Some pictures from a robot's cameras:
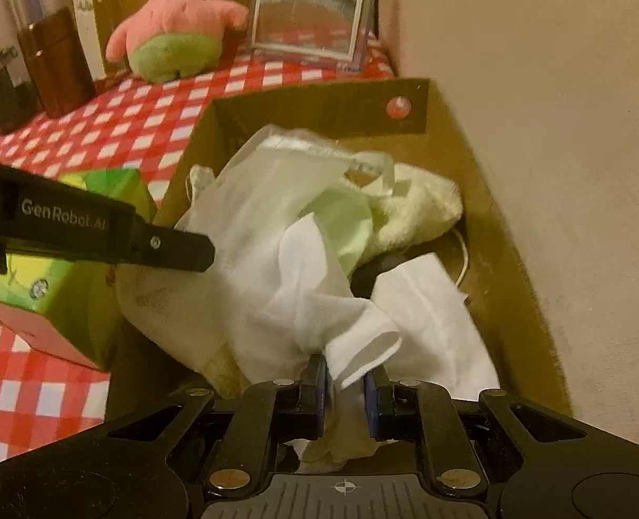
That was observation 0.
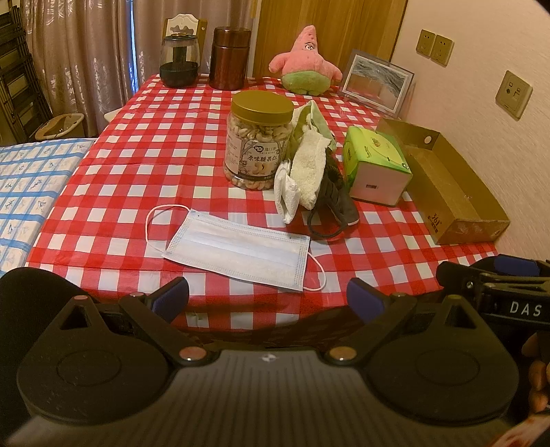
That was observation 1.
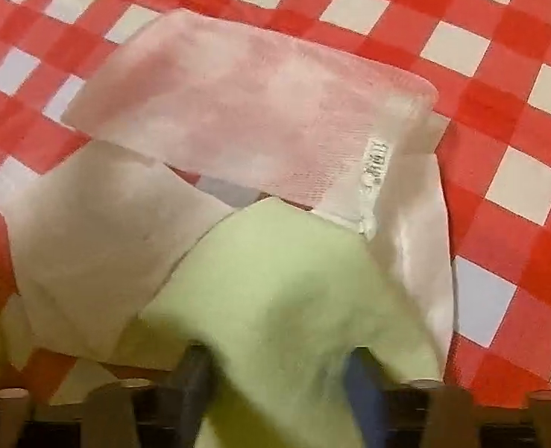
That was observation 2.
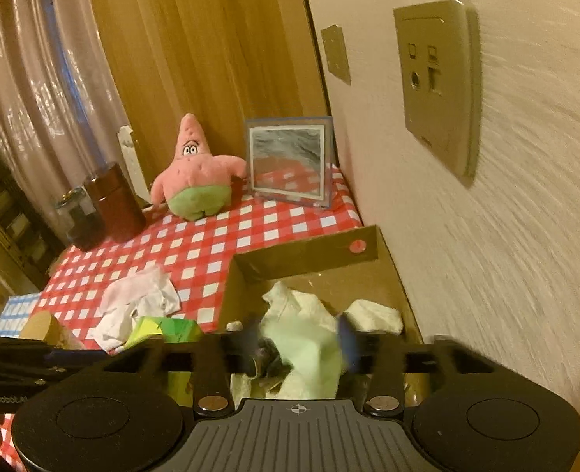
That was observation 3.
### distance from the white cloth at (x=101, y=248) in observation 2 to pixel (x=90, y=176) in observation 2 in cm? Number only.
3.8

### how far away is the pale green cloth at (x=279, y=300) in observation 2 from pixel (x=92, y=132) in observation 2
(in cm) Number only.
12.9

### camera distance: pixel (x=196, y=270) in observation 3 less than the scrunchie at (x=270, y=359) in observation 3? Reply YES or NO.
NO.

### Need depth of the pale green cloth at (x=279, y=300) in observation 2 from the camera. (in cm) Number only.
14.6

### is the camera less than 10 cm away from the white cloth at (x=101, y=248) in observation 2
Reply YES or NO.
NO.

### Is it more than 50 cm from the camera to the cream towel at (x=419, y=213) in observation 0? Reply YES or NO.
NO.

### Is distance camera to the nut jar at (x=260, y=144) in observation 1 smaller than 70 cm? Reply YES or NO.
YES.

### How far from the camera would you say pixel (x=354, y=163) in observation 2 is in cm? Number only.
20.9

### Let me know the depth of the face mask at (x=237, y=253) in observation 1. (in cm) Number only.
31.5

